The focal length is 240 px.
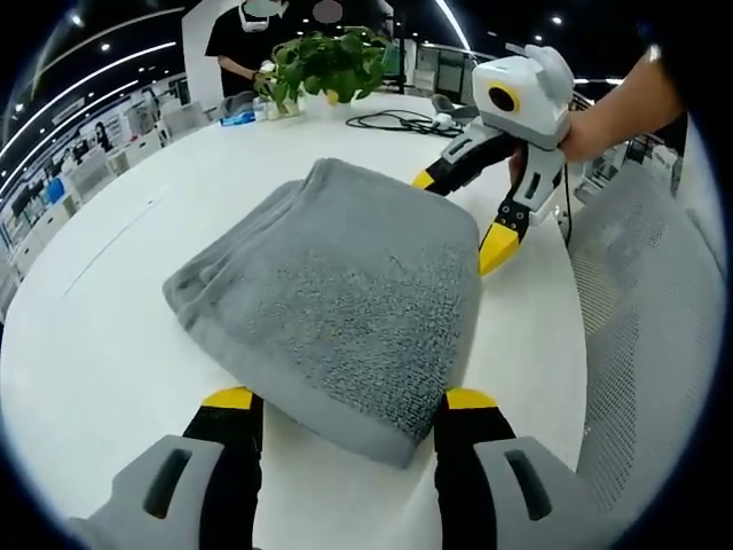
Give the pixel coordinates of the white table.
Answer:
(103, 345)

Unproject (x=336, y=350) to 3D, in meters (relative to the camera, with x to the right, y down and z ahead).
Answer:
(-0.012, 0.035, 0.113)

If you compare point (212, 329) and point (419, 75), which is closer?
point (212, 329)

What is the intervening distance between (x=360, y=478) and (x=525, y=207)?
205 millimetres

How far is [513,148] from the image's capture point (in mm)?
178

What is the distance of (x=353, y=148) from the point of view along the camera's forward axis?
38.4 cm

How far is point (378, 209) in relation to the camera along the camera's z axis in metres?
0.182

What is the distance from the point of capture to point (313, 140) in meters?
0.424

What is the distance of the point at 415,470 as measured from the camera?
92mm

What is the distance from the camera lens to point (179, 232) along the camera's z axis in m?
0.224

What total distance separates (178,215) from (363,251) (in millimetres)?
270

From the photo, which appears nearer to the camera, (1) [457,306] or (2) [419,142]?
(1) [457,306]

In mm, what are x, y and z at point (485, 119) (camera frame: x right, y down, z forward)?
(119, -152, 174)

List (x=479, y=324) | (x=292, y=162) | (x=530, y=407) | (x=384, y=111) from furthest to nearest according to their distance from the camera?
(x=384, y=111) → (x=292, y=162) → (x=479, y=324) → (x=530, y=407)

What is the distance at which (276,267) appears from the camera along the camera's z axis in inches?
5.76

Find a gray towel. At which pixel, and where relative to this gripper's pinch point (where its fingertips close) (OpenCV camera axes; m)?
[332, 291], offset (-0.013, -0.043, 0.012)

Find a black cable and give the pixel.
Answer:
(395, 124)

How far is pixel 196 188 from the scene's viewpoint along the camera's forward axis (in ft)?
0.984

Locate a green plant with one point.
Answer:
(328, 63)

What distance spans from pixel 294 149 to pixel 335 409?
0.428m

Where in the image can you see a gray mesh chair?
(641,345)

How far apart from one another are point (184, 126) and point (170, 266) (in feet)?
8.946
